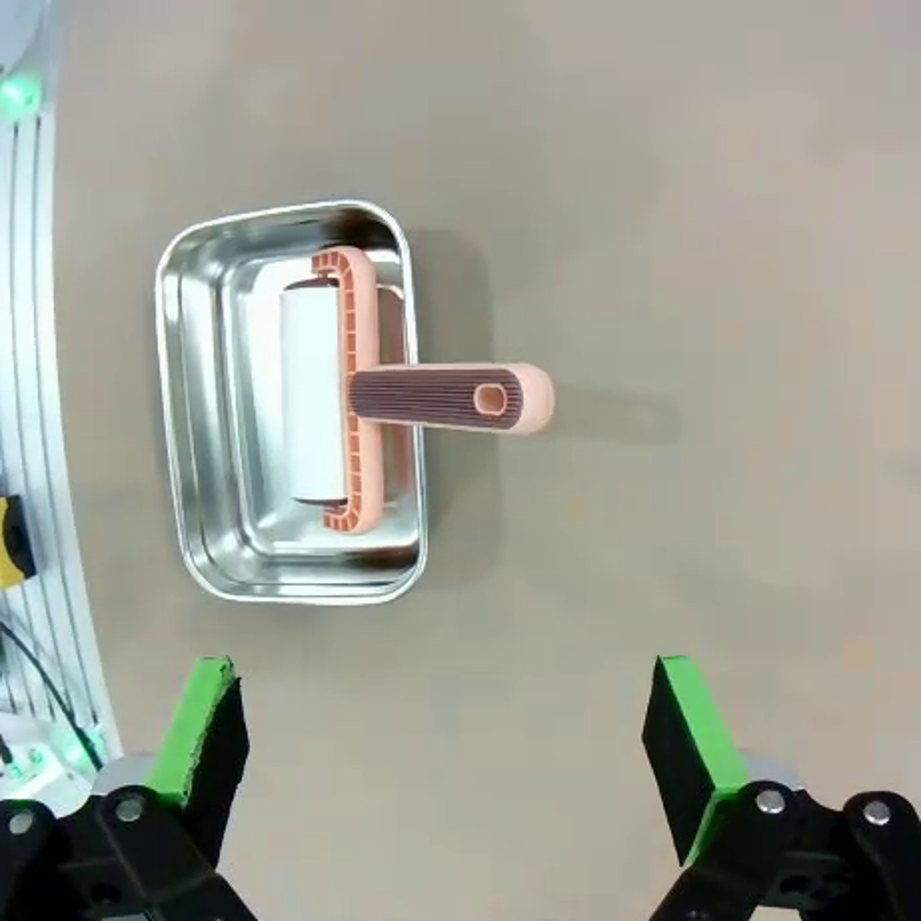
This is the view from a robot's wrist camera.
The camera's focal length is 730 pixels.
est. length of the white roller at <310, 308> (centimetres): 9.9
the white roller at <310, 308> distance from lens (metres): 0.322
